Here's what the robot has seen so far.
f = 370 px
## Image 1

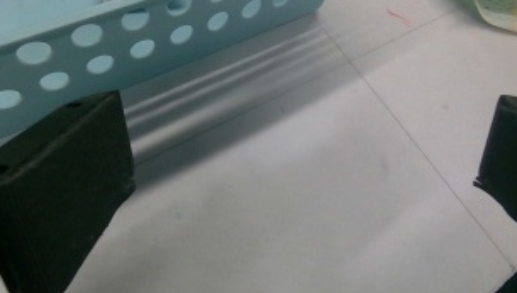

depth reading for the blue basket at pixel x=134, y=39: 12.5 centimetres
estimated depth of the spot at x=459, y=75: 17.1 centimetres
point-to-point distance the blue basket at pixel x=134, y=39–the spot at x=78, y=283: 8.0 centimetres
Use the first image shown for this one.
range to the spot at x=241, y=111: 15.0 centimetres
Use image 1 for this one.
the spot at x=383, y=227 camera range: 13.6 centimetres
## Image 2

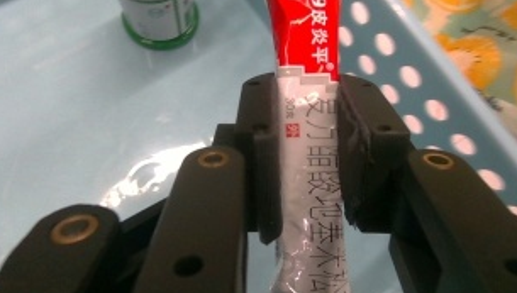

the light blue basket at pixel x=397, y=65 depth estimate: 13.0 centimetres
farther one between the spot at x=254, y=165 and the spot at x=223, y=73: the spot at x=223, y=73
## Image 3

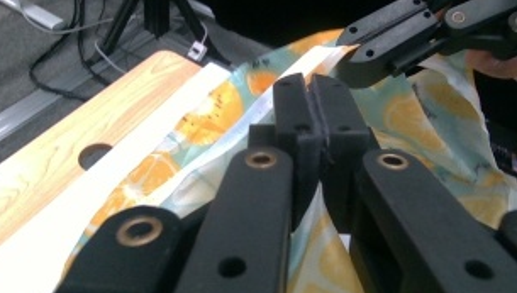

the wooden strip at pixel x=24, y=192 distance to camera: 46.2 centimetres
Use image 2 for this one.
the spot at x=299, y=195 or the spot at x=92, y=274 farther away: the spot at x=299, y=195
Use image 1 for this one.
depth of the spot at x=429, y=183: 14.6 centimetres
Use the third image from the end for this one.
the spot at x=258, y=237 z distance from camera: 13.0 centimetres
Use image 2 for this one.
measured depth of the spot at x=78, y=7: 19.9 centimetres
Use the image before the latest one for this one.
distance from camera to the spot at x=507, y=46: 18.5 centimetres
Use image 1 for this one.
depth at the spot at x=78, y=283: 11.9 centimetres
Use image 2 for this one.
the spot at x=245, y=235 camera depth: 6.6 centimetres
